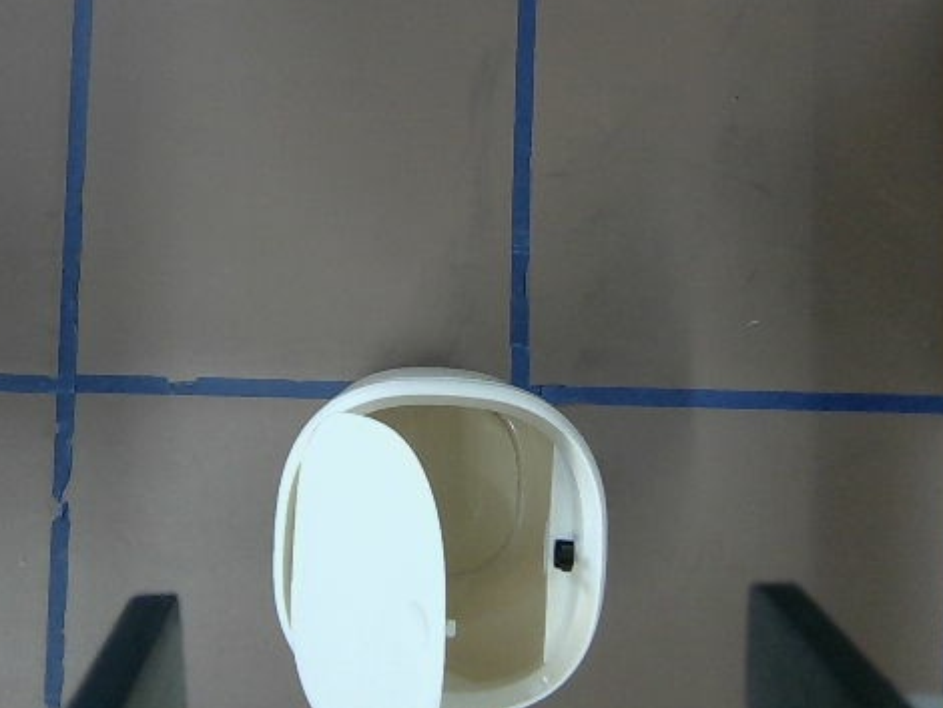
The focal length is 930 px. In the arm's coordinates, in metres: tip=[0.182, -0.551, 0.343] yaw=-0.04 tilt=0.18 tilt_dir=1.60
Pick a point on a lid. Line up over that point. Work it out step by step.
Lid: at (370, 624)
Going straight down, the gripper lands at: (425, 438)
Error right in the image ≈ -0.025 m
Error up in the image ≈ -0.064 m
Image right, in the arm's axes = (cos(yaw), sin(yaw)) = (cos(-0.04), sin(-0.04)) = (0.999, -0.040)
Image up, in the arm's axes = (-sin(yaw), cos(yaw)) = (0.040, 0.999)
Move = error right · image right + error up · image up = -0.025 · (0.999, -0.040) + (-0.064) · (0.040, 0.999) = (-0.028, -0.063) m
New position = tip + move = (0.182, -0.551) + (-0.028, -0.063) = (0.154, -0.614) m
Distance to move = √((-0.028)² + (-0.063)²) = 0.069 m
Already lined up (within 0.02 m)? 0.069 ≥ 0.02, so no
